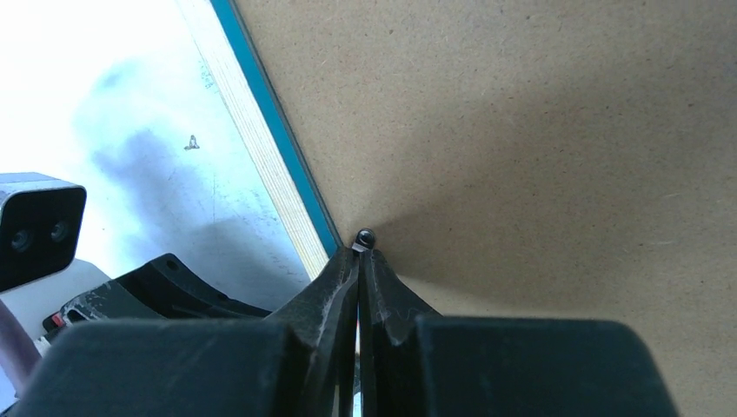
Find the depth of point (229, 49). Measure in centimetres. ~11.5 centimetres
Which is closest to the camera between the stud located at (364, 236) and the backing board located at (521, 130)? The backing board
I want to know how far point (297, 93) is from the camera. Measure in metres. ~0.121 metres
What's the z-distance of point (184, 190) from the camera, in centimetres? ~18.8 centimetres
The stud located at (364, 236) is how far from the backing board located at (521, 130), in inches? ~2.5 inches
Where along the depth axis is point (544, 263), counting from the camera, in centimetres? ~11.2 centimetres
